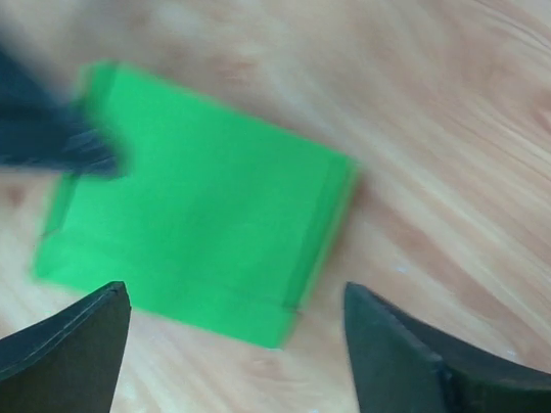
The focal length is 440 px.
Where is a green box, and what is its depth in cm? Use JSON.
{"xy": [211, 229], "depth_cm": 22.1}
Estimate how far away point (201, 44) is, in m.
0.265
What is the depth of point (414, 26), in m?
0.234
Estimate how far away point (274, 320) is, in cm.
23.6
